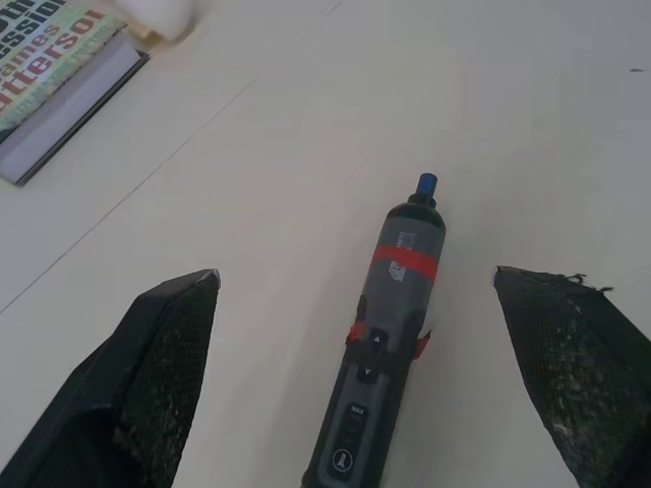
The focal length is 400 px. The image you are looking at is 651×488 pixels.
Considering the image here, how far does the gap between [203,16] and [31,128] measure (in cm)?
18.2

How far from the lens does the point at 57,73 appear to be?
0.329 m

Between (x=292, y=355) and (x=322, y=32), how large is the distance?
263mm

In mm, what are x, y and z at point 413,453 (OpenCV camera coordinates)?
(38, 91, 175)

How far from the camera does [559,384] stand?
7.5 centimetres

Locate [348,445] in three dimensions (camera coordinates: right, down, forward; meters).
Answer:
(0.009, 0.080, 0.160)

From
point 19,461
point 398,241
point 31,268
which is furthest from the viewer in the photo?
point 31,268

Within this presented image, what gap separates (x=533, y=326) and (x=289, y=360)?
0.472 feet

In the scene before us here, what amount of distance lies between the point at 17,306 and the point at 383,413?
258mm

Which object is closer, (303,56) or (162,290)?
(162,290)

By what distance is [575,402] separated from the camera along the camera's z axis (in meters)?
0.071

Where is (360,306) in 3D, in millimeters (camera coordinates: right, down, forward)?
(16, 28, 189)

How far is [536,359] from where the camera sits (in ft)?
0.277

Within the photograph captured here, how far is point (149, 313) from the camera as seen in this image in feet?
0.233

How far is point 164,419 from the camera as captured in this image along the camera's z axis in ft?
0.223

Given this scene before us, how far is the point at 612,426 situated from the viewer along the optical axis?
0.062 m

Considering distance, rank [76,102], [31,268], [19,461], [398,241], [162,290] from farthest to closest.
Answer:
[76,102] → [31,268] → [398,241] → [162,290] → [19,461]

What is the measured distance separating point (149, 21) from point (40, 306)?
0.251m

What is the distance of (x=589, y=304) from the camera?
72mm

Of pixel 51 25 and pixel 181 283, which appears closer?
pixel 181 283

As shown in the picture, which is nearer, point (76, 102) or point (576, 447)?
point (576, 447)

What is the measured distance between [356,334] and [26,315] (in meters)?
0.229

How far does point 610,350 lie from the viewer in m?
0.063
